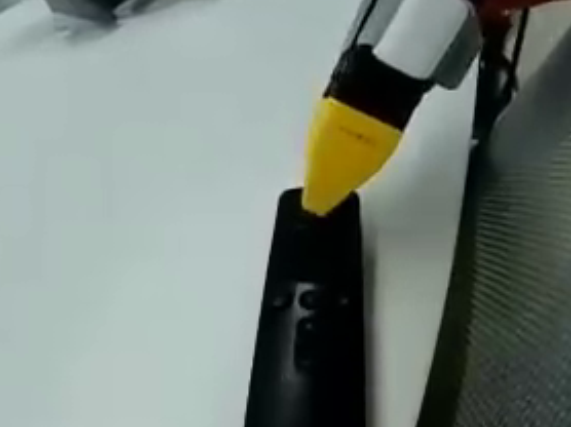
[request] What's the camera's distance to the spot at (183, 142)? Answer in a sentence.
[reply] The spot at (183, 142) sits 265 millimeters from the camera.
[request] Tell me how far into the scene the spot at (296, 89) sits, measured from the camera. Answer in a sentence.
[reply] The estimated depth of the spot at (296, 89) from the camera is 314 millimeters.
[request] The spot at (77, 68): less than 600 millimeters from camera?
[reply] yes
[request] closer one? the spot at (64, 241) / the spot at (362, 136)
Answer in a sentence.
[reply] Of the spot at (64, 241) and the spot at (362, 136), nearest the camera position is the spot at (362, 136).
